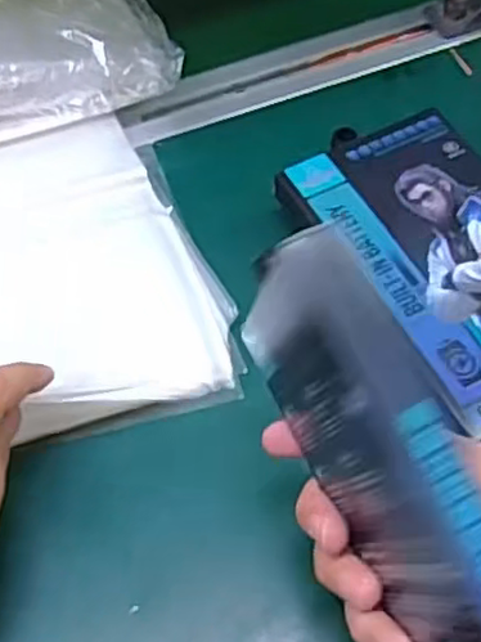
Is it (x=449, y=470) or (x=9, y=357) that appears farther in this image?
(x=9, y=357)

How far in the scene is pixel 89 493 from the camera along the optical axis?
0.350 metres

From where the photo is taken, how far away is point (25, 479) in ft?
1.166

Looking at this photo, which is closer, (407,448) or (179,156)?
(407,448)

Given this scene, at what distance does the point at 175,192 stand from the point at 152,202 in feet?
0.085

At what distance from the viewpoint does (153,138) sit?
18.05 inches

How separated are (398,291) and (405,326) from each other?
0.061 feet

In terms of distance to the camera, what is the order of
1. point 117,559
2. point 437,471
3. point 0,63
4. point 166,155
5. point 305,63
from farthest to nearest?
point 305,63
point 166,155
point 0,63
point 117,559
point 437,471

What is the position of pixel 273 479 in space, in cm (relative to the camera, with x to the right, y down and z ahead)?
(1.4, 6.9, 35.2)

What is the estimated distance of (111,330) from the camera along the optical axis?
38.4 cm

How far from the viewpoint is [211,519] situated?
34.3cm

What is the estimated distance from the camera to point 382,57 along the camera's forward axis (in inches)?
20.06

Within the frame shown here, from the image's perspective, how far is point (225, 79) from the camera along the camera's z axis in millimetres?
500

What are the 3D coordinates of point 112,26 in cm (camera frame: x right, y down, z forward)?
(-6.9, -15.7, 44.2)

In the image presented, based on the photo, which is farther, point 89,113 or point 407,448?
point 89,113

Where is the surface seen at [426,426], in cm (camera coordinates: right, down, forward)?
(5.0, 2.8, 21.7)

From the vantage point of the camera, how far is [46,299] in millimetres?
391

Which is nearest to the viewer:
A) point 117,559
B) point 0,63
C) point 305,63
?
point 117,559

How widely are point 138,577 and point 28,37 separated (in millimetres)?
279

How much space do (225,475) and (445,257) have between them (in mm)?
142

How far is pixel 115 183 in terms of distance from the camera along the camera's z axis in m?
0.430

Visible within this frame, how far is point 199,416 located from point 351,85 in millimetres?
241

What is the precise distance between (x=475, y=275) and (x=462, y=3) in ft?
0.739
